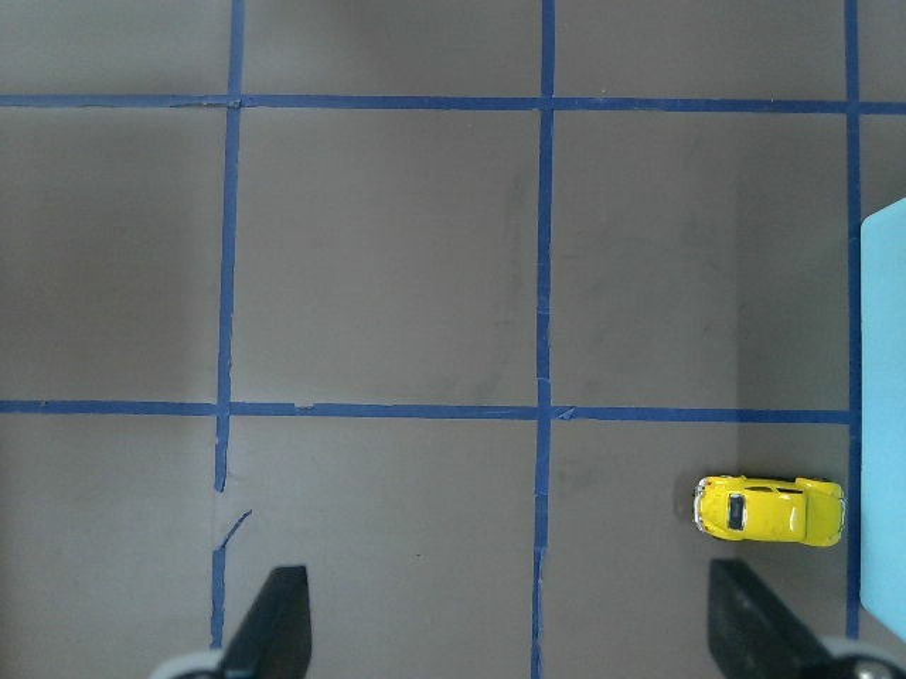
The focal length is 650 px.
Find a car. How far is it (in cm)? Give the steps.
Location: (738, 508)
Opposite edges: (693, 503), (844, 514)
Size in pixels = √((844 - 693)² + (514 - 503)²) = 151 px
True size ≈ 10.8 cm
Distance = focal length · true size / size in pixels = 650 · 10.8 / 151 = 46.5 cm
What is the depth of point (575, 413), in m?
0.503
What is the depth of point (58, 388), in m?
0.505
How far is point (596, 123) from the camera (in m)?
0.508
